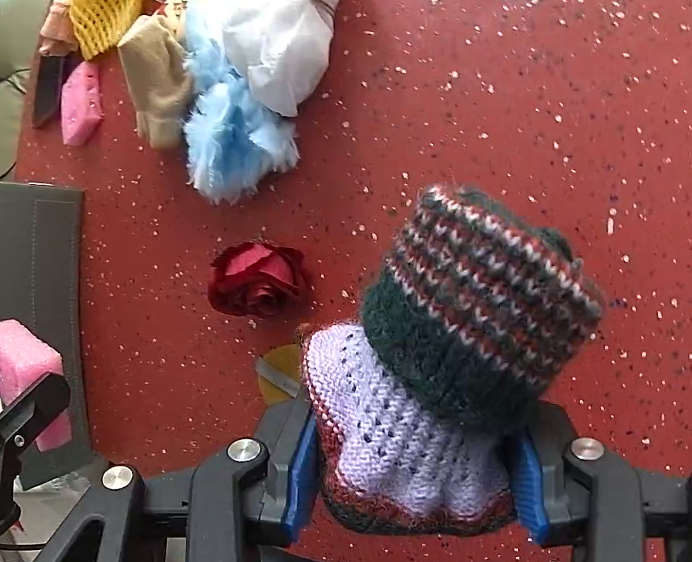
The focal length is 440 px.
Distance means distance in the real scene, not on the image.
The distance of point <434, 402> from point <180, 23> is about 311 mm.
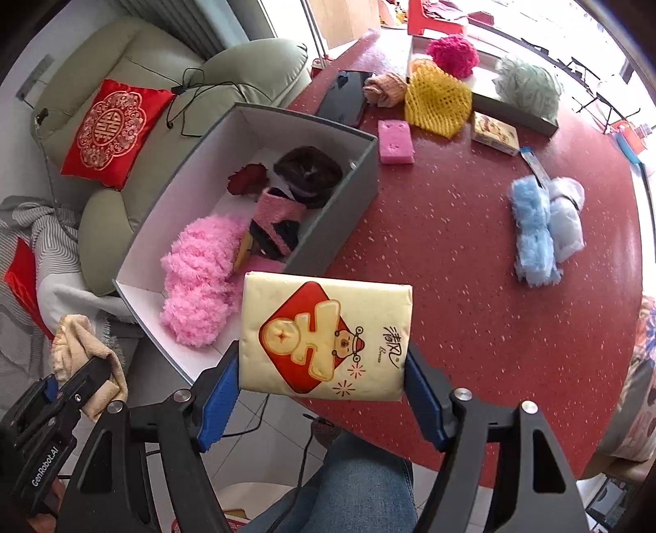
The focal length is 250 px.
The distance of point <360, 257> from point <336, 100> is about 277 mm.
